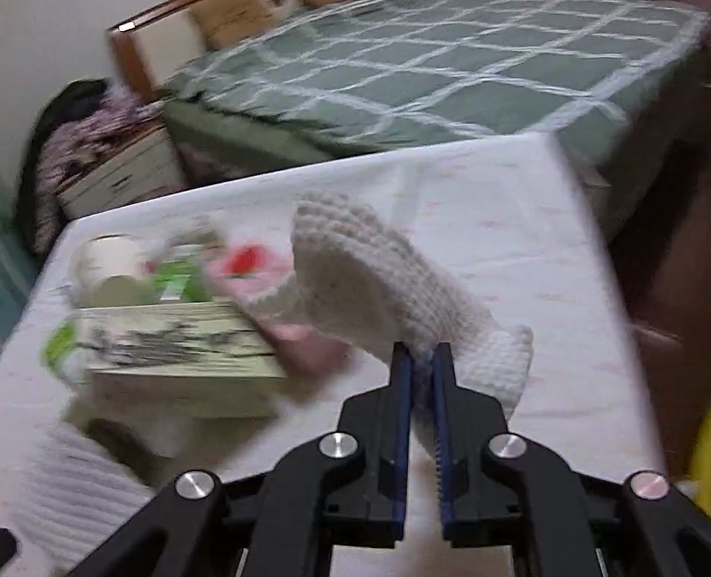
As for point column 703, row 345 and point column 107, row 67, the farther away is point column 107, row 67.
Of point column 465, row 0 and point column 384, row 179, the more distant from the viewpoint is point column 465, row 0.
Between point column 661, row 289 and point column 464, row 173, the nearer to the camera turns out to be point column 464, row 173.
The distance of point column 464, row 173 from point column 107, row 67 is about 2380 millimetres.
The distance between the lens and point column 319, row 41 is 1965 millimetres.
